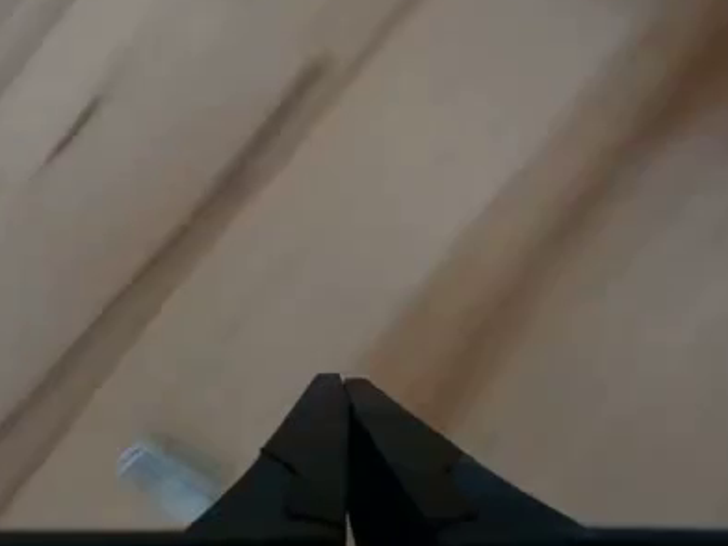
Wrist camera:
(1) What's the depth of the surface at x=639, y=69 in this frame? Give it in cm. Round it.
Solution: 14
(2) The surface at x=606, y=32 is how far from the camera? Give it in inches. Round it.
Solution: 6
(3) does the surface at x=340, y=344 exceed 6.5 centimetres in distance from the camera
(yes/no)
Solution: yes
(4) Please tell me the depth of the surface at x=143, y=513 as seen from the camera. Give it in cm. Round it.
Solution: 14
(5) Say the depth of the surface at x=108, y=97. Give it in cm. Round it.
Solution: 15
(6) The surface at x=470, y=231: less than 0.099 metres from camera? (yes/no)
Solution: no
